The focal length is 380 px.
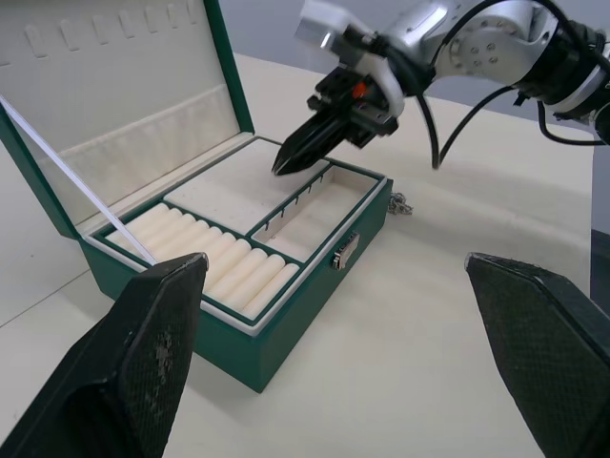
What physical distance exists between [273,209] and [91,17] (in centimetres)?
20.3

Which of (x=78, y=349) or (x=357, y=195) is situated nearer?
(x=78, y=349)

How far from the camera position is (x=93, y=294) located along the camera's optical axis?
0.314 m

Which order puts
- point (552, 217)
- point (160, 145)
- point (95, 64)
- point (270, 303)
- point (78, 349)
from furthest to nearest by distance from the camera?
point (552, 217), point (160, 145), point (95, 64), point (270, 303), point (78, 349)

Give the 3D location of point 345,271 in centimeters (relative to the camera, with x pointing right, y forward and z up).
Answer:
(3.6, 32.8, -3.8)

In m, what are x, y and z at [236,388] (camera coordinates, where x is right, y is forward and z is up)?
(-0.046, 0.252, -0.108)

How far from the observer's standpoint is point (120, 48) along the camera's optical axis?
1.006 feet

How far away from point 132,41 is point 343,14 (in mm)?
184

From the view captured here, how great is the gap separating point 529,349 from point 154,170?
33.8 cm

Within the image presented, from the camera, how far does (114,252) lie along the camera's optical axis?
0.864ft

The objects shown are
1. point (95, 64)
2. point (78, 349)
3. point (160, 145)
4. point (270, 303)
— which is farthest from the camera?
point (160, 145)

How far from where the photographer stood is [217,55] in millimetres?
390

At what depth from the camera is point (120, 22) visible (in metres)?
0.304

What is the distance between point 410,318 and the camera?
30.2 cm

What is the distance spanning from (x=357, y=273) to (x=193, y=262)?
266mm

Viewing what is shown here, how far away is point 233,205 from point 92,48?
16.3cm

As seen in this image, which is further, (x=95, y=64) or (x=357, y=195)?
(x=357, y=195)

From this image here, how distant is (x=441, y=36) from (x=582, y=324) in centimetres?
28.0

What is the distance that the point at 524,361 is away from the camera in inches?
2.92

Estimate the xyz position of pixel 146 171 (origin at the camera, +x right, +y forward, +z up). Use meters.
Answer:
(-0.144, 0.339, 0.052)

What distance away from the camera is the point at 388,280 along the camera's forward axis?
1.103ft

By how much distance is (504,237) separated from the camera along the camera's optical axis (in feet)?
1.262

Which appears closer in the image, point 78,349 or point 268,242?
point 78,349
